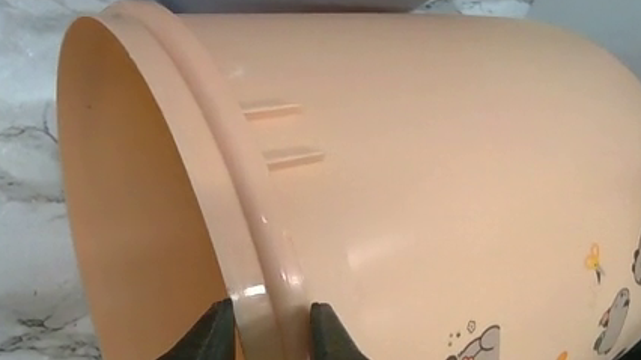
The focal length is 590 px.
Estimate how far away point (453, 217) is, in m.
0.175
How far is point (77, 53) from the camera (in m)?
0.230
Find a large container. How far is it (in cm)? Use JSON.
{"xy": [452, 180], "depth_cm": 17.8}
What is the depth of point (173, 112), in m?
0.148
